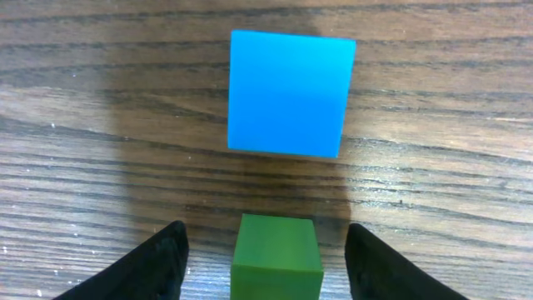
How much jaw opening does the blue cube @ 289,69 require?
1.0 inches
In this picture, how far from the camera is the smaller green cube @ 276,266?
3.0 inches
